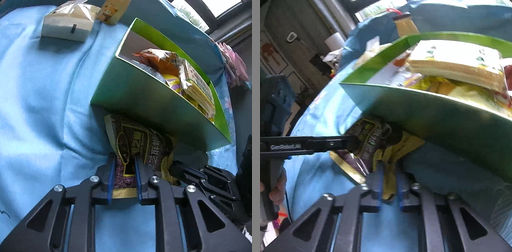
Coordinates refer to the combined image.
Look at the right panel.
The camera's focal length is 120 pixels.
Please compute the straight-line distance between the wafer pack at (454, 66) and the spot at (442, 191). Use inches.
4.5 in
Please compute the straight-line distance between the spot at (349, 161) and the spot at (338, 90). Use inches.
10.2 in
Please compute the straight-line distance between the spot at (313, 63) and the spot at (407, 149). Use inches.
56.6 in
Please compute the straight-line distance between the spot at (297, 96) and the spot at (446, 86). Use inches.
97.1 in
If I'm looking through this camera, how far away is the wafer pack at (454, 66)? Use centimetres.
8.7 cm
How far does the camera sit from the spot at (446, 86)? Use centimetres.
10.7 cm
